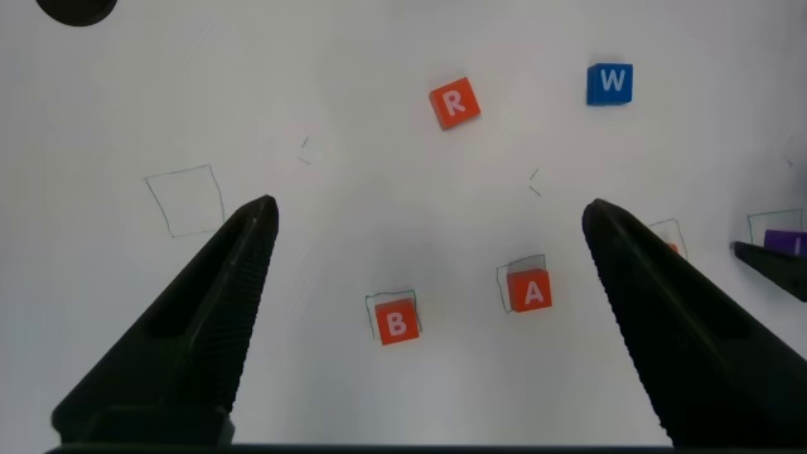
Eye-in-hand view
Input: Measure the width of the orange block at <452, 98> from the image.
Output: Approximately 1.2 in.
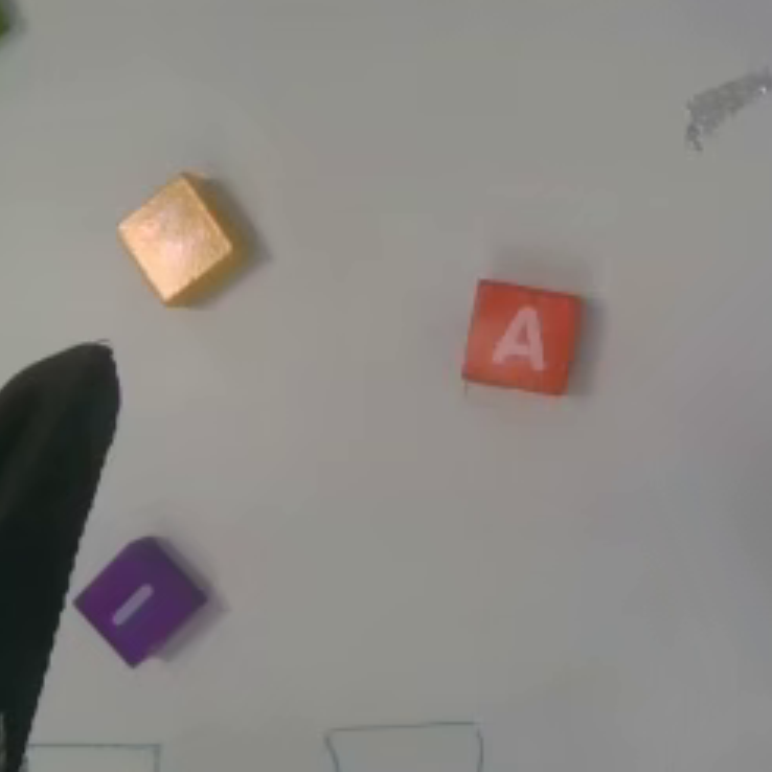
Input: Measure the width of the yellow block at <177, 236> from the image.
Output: Approximately 1.1 in.
